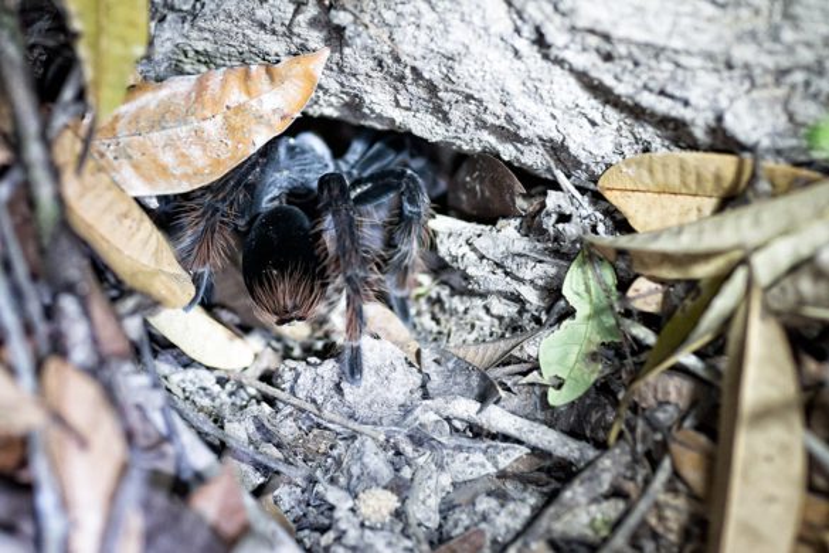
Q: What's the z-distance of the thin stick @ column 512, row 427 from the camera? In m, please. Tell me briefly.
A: Estimated at 0.313m.
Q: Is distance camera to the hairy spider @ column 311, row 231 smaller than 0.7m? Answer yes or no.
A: yes
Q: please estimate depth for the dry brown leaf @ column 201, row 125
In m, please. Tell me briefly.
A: Roughly 0.316m from the viewpoint.
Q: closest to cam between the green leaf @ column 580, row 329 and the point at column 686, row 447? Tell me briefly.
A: The point at column 686, row 447, I think.
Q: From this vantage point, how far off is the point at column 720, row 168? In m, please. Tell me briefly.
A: 0.293m.
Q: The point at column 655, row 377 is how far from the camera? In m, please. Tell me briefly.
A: About 0.291m.
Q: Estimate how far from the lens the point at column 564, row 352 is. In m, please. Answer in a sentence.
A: The depth is 0.319m.
